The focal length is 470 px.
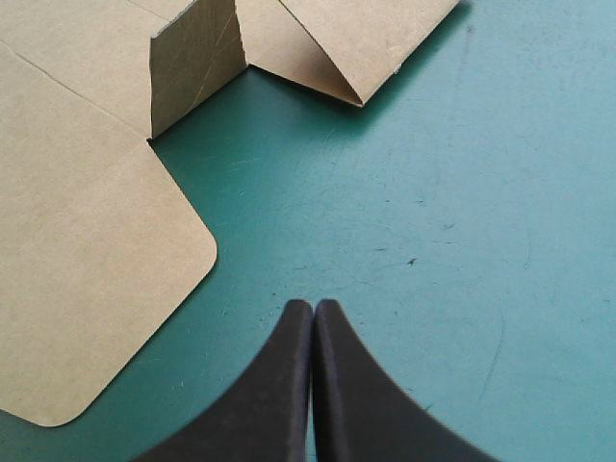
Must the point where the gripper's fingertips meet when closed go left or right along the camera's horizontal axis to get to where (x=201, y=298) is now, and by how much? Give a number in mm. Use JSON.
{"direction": "left", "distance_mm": 59}

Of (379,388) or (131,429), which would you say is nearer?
(379,388)

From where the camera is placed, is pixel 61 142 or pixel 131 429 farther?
pixel 61 142

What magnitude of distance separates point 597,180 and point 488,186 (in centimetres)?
6.7

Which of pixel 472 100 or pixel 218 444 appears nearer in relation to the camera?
pixel 218 444

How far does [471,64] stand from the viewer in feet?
1.170

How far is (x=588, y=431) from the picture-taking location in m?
0.223

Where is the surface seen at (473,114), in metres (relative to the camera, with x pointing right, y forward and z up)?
(0.115, 0.331, 0.065)

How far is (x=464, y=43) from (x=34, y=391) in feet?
1.185

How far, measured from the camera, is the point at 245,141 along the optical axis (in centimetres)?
32.3

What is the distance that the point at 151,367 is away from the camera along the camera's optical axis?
0.244 m

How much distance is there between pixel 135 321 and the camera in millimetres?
256

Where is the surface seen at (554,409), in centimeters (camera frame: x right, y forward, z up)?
(11.8, 22.9, -9.6)

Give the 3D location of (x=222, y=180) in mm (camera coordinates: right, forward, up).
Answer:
(-54, 305, 18)

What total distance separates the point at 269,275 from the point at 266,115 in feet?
0.405

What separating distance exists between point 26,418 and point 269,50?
0.283 metres

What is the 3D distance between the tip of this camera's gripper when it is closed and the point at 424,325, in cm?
14.6

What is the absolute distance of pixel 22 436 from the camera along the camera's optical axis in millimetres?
227

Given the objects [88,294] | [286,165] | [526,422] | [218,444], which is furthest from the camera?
[286,165]

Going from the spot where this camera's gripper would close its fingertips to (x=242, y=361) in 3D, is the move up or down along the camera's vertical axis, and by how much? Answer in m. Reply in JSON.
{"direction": "down", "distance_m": 0.046}

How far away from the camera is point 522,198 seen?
29.3 centimetres

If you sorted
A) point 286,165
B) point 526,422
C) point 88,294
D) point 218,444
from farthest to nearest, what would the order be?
point 286,165 > point 88,294 > point 526,422 > point 218,444

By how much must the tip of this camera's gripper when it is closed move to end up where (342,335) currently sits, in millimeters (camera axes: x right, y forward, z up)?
(6, -24, 6)

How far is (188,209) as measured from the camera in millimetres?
294

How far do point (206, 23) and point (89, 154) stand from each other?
11.6 cm

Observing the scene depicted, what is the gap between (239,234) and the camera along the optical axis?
284 millimetres
